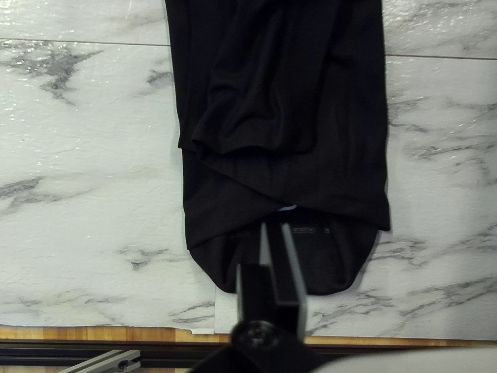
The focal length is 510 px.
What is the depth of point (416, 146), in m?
0.482
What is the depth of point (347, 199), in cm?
45.6
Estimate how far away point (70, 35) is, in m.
0.448
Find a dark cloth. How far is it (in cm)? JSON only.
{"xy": [275, 28], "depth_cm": 41.4}
